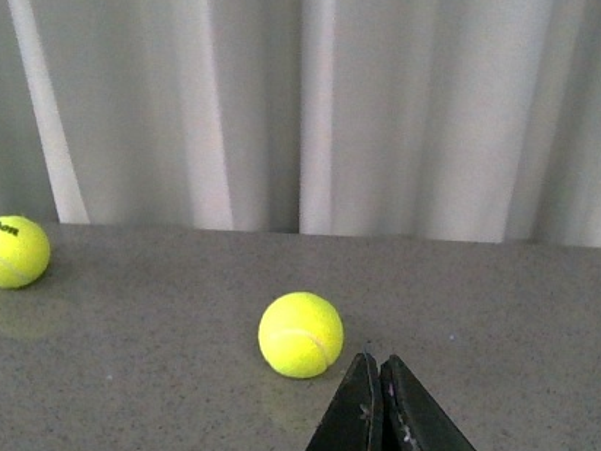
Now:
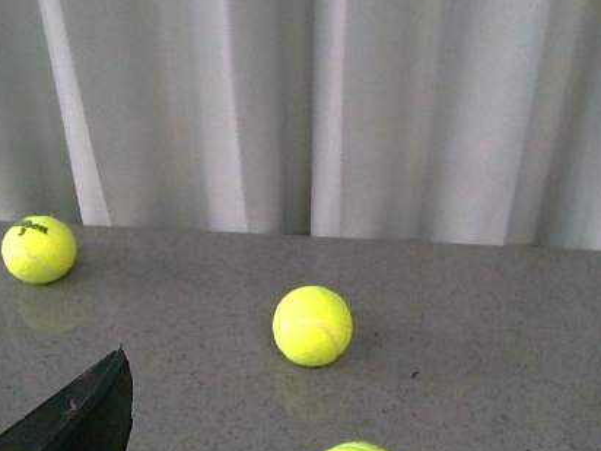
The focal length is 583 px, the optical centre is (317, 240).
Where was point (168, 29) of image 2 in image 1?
[145, 16]
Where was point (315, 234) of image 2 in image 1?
[305, 231]
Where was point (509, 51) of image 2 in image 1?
[509, 39]
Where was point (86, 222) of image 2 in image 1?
[63, 220]
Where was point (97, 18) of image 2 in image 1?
[68, 3]
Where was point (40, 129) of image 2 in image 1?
[11, 122]
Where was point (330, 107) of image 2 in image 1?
[319, 99]
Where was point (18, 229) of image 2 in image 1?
out of view
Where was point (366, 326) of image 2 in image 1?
[358, 332]
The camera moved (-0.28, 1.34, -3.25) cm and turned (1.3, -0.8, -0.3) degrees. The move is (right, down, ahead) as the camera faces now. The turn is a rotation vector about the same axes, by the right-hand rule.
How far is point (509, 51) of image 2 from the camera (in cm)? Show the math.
Same point in image 1: (509, 39)
Lens distortion: small
Corrected for the turn = (509, 39) rotated by (-1.3, 0.8, 0.3) degrees = (518, 54)
Shift in x = 518 - 509 = 9 px, too small to triangulate
Depth by eye: about 57.4 cm
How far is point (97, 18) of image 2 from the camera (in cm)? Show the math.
Same point in image 1: (68, 3)
Lens distortion: small
Corrected for the turn = (68, 3) rotated by (-1.3, 0.8, 0.3) degrees = (81, 18)
Shift in x = 81 - 97 = -16 px
Pixels from centre = 81 - 317 = -236 px
Depth = (focal length * move right - pixels from centre * move ahead) / shift = (583 * (-0.28) - (-236) * (-3.25)) / (-16) = (-163.24 - 767) / (-16) = -930.24 / (-16) = 58.1 cm
